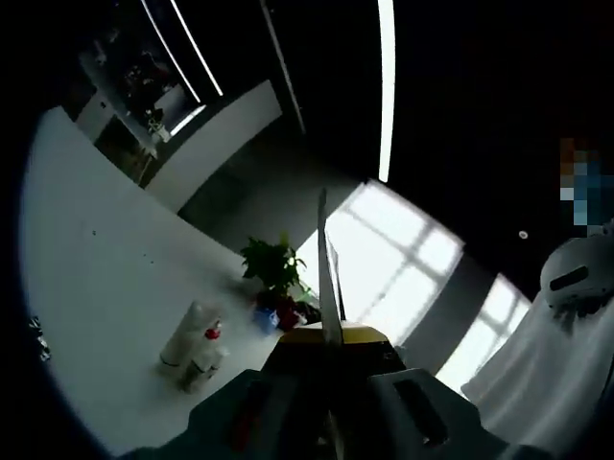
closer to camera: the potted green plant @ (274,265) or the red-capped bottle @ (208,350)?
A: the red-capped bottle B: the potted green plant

A

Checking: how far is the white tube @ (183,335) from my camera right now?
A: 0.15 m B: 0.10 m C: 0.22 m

C

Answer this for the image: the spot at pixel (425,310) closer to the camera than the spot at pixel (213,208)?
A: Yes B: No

A

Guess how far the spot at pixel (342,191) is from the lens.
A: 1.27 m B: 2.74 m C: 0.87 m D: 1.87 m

B

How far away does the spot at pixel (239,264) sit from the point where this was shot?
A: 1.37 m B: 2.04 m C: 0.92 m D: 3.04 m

A

